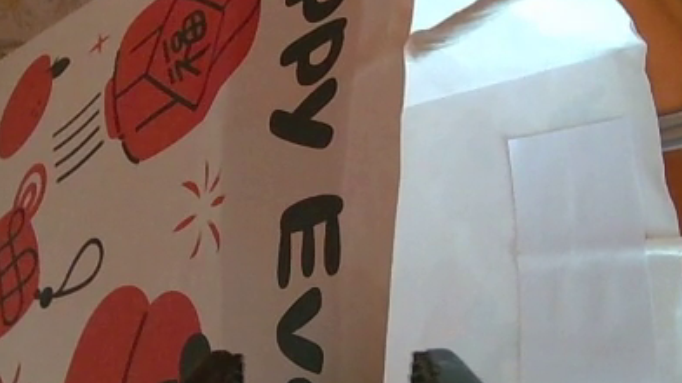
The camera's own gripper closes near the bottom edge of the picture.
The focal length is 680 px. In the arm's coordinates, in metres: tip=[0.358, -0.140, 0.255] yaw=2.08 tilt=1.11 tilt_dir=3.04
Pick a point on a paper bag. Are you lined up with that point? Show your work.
Paper bag: pixel (218, 161)
Spot straight below the gripper: (313, 380)
Offset right in the picture ~ 0.002 m
Offset up in the picture ~ 0.040 m
Picture right, in the arm's axes = (cos(yaw), sin(yaw)) = (cos(2.08), sin(2.08)) = (-0.487, 0.873)
Picture up, in the arm's axes = (-sin(yaw), cos(yaw)) = (-0.873, -0.487)
Move = offset right * picture right + offset up * picture up = 0.002 * (-0.487, 0.873) + 0.040 * (-0.873, -0.487) = (-0.036, -0.018) m
Goal = tip + move = (0.358, -0.140) + (-0.036, -0.018) = (0.322, -0.158) m
Distance to move = sqrt((-0.036)**2 + (-0.018)**2) = 0.040 m
Lined up (within 0.02 m)? 0.040 >= 0.02, so no
